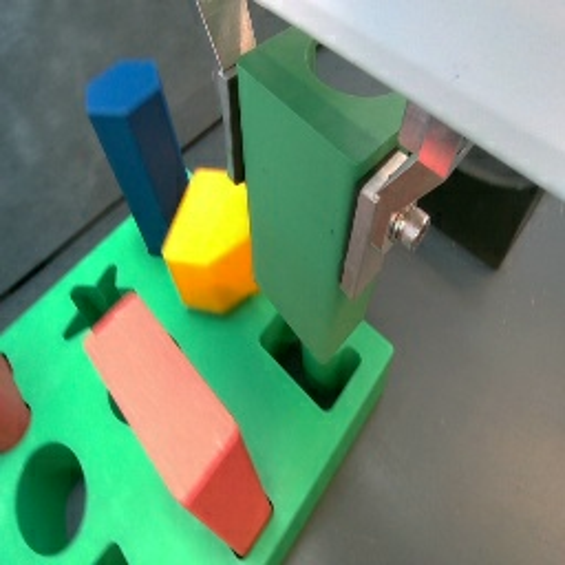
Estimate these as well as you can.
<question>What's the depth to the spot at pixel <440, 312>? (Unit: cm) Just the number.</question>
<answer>29.0</answer>
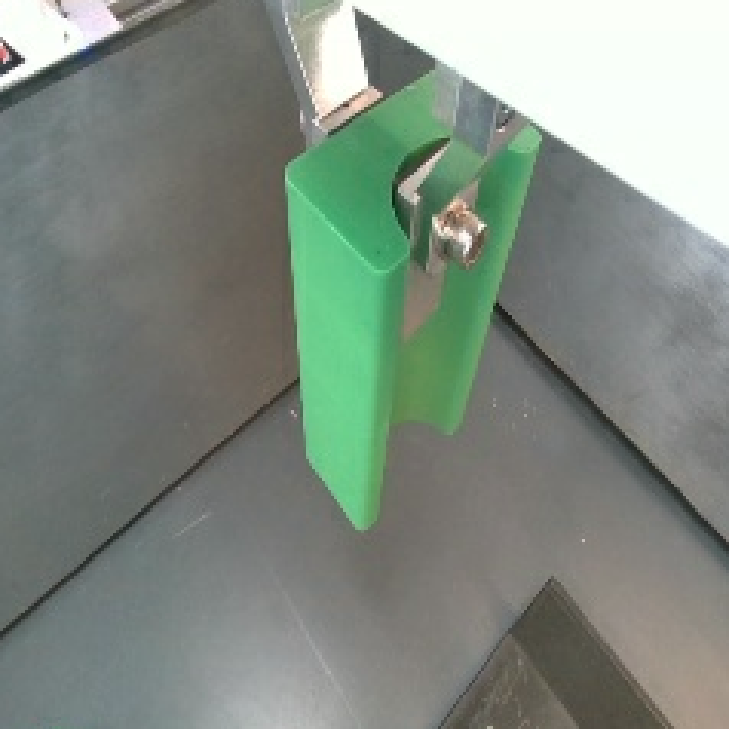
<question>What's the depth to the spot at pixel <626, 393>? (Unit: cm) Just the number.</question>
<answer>36.6</answer>
